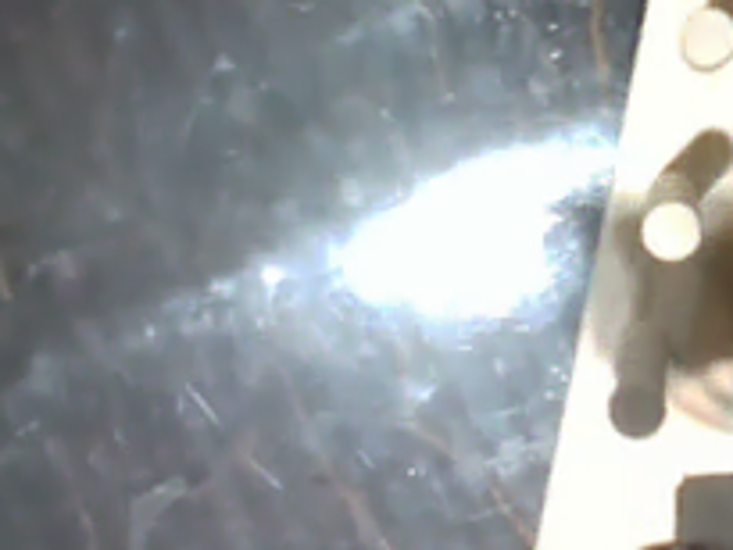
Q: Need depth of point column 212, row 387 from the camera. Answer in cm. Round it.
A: The camera is 34 cm from point column 212, row 387.
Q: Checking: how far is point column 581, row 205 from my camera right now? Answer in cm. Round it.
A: It's roughly 32 cm from the lens.
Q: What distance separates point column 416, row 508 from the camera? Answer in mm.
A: 332 mm from the camera.
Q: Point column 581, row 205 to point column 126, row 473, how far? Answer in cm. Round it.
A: It's about 10 cm.
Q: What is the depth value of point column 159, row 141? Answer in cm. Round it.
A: Estimated at 33 cm.
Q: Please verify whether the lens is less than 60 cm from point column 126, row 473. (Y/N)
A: Y
